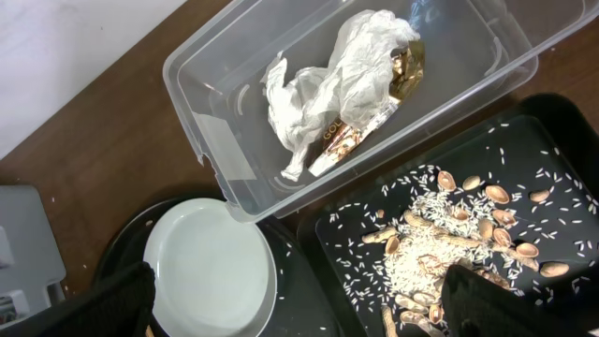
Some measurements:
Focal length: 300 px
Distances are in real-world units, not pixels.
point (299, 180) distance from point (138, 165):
245 millimeters
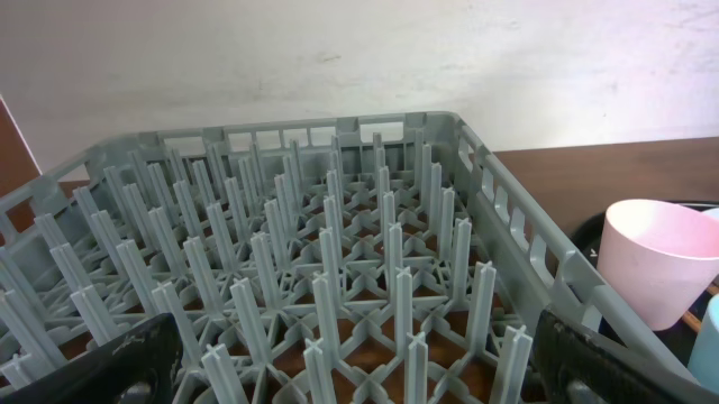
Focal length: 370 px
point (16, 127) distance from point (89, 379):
751 millimeters
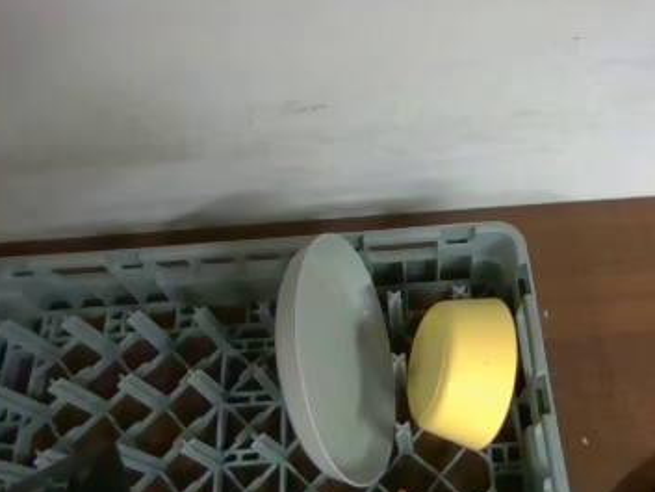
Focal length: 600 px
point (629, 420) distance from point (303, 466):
289 millimeters
